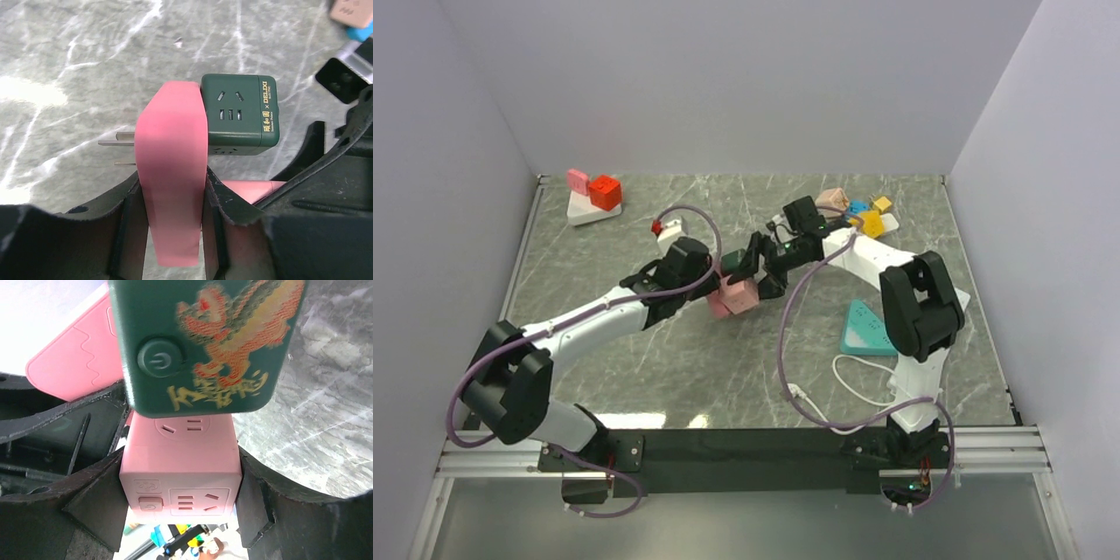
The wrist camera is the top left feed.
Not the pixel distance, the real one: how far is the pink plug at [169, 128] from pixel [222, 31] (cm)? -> 23.6 centimeters
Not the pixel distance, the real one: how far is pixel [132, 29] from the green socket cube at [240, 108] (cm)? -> 15.3 centimeters
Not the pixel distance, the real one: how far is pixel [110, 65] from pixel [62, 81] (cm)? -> 4.8 centimeters
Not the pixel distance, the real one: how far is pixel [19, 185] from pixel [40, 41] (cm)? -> 13.1 centimeters
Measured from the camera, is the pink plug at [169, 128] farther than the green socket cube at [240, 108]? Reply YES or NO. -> NO
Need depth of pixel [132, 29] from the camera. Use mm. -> 237 millimeters
